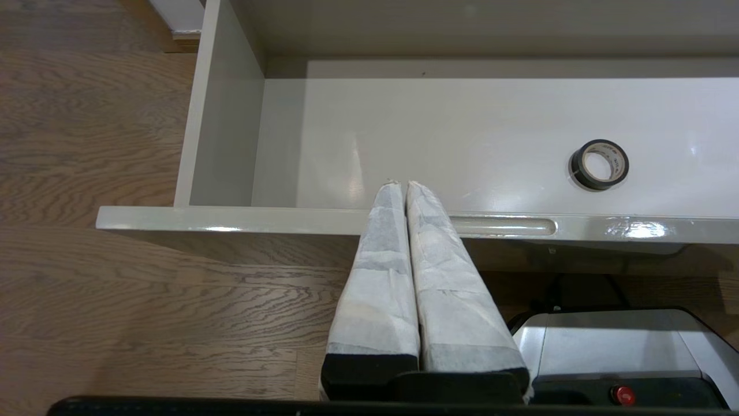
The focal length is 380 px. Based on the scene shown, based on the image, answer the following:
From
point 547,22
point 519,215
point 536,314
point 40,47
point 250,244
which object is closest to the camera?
point 519,215

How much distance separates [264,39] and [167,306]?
63.4cm

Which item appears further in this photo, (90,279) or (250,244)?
(90,279)

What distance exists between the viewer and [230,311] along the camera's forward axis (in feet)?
2.674

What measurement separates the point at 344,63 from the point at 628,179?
1.320 feet

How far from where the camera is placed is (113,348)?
2.675 ft

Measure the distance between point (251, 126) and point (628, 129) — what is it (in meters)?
0.485

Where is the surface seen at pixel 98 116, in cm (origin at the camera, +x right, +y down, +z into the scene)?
(-72.7, -25.3, 98.7)

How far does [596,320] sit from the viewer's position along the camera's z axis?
1.905 feet

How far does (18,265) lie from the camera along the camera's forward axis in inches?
35.13

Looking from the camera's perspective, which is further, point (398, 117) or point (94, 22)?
point (94, 22)

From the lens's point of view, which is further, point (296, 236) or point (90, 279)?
point (90, 279)

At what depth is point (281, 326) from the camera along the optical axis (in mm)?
800

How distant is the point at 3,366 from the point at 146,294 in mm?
353

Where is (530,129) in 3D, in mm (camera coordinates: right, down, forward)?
(208, -107, 488)

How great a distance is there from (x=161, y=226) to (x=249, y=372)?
611mm

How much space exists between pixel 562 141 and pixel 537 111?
0.166 feet

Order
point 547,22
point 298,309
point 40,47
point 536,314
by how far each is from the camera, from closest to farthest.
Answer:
point 547,22, point 536,314, point 298,309, point 40,47

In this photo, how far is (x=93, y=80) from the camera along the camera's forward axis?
1021 millimetres

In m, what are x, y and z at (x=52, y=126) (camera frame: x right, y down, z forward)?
(-0.849, -0.225, 0.987)

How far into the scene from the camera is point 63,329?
2.754 ft

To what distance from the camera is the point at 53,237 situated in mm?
903

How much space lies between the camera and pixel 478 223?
25.6 centimetres
